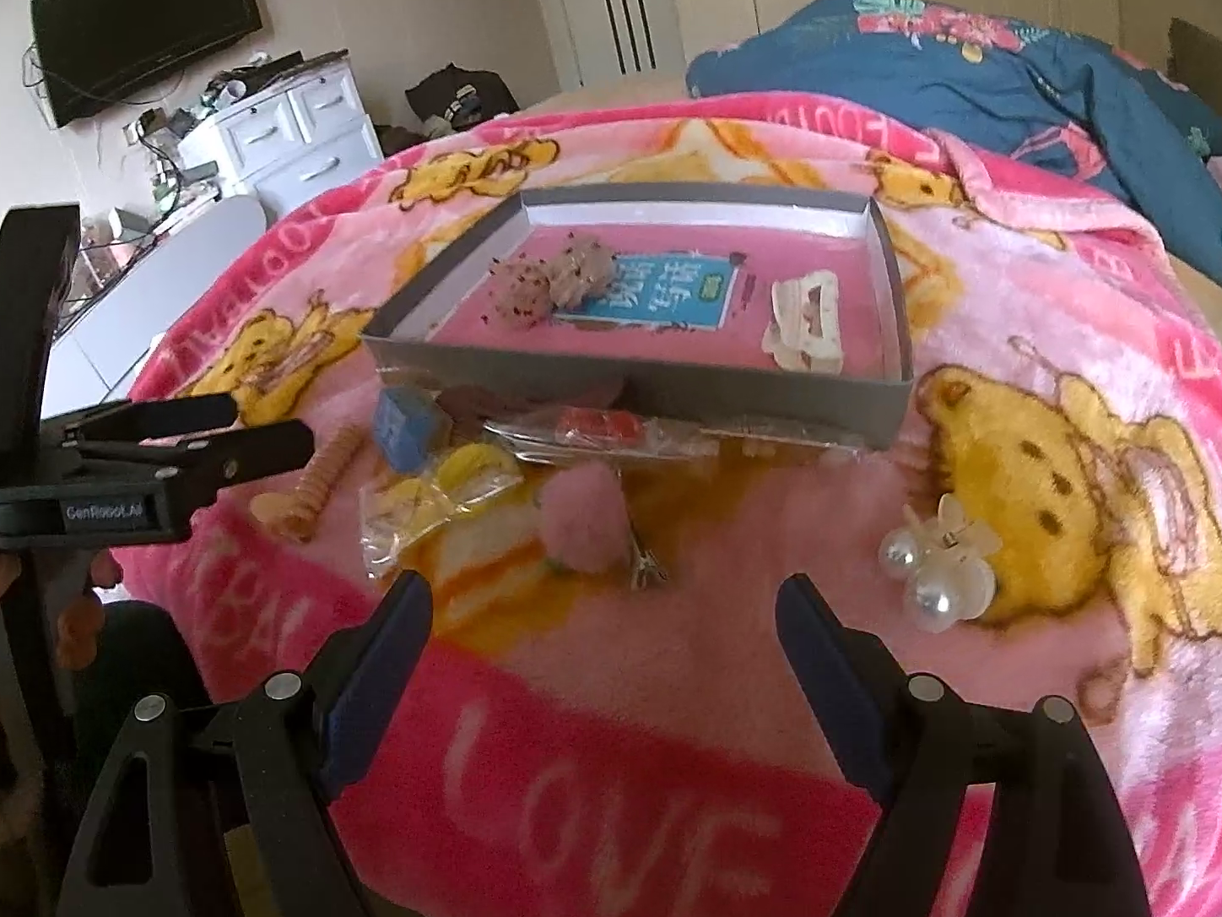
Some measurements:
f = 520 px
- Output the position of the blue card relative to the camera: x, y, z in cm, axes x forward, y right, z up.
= [32.5, 3.4, 10.2]
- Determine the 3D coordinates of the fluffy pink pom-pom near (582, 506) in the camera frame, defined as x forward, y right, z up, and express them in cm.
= [18.2, -0.8, -2.1]
